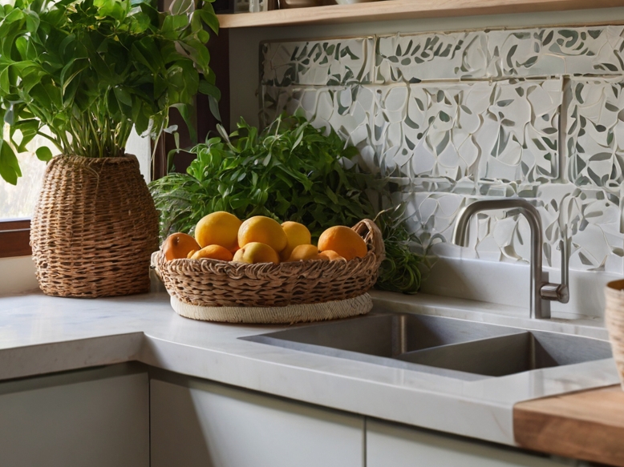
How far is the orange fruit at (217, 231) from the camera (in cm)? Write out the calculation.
Endpoints: (194, 231), (238, 231)
True span ≈ 8.4 cm
Span in pixels = 238 - 194 = 44 px
Focal length ≈ 1090 px
Distance from the camera = focal length * true span / span in pixels = 1090 * 8.4 / 44 = 208.1 cm
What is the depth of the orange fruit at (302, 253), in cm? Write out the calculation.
Endpoints: (289, 255), (318, 252)
True span ≈ 5.4 cm
Span in pixels = sqrt((318 - 289)^2 + (255 - 252)^2) = 29 px
Distance from the camera = focal length * true span / span in pixels = 1090 * 5.4 / 29 = 203.0 cm
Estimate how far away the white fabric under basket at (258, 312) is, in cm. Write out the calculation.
Endpoints: (173, 309), (372, 307)
True span ≈ 36.4 cm
Span in pixels = sqrt((372 - 173)^2 + (309 - 307)^2) = 199 px
Distance from the camera = focal length * true span / span in pixels = 1090 * 36.4 / 199 = 199.4 cm
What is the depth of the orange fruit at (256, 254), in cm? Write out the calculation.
Endpoints: (233, 258), (279, 257)
True span ≈ 8.4 cm
Span in pixels = sqrt((279 - 233)^2 + (258 - 257)^2) = 46 px
Distance from the camera = focal length * true span / span in pixels = 1090 * 8.4 / 46 = 199.0 cm
